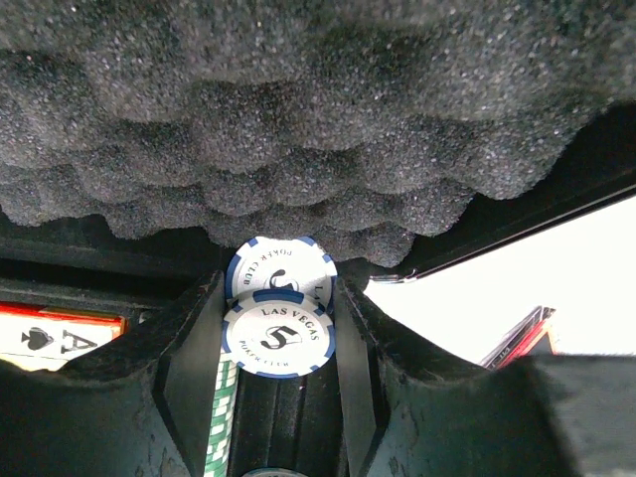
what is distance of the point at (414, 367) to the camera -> Roughly 0.075 meters.
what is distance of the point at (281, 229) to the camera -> Roughly 0.133 meters.
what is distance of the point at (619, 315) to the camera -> Roughly 0.222 meters.
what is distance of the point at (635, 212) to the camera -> Roughly 0.223 meters.
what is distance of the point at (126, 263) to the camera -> Roughly 0.149 meters.
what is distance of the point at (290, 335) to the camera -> Roughly 0.133 meters.
